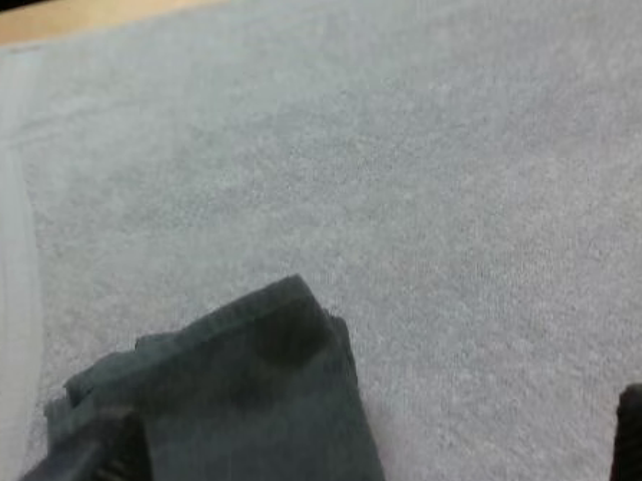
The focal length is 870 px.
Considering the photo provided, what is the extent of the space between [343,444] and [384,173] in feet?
0.71

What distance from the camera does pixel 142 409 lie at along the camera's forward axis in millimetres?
443

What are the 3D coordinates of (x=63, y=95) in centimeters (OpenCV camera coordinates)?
(-19.2, -10.9, 66.3)

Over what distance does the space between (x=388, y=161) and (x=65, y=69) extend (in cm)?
27.6

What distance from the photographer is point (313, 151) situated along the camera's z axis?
587mm

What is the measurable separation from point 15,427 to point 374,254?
0.23 meters

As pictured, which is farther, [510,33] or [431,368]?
[510,33]

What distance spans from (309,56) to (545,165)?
199 mm

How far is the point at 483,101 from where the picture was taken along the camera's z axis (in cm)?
59.0

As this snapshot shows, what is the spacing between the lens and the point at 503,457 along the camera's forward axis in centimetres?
43.9

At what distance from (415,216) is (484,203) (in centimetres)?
4.3

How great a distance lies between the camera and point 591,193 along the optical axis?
0.53 m

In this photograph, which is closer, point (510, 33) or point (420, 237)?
point (420, 237)

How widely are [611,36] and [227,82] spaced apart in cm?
27.3

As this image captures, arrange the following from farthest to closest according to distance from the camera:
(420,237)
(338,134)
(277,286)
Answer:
(338,134), (420,237), (277,286)

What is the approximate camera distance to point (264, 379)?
17.19 inches

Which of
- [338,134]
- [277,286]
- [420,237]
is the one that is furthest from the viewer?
[338,134]

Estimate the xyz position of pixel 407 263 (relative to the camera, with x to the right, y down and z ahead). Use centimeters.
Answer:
(5.1, 1.4, 52.0)

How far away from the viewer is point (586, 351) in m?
0.47

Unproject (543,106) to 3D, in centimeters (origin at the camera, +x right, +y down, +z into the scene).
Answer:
(14.7, -8.9, 57.8)

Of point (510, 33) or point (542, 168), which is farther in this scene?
point (510, 33)

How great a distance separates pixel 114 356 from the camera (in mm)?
467

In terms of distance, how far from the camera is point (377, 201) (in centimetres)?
55.3
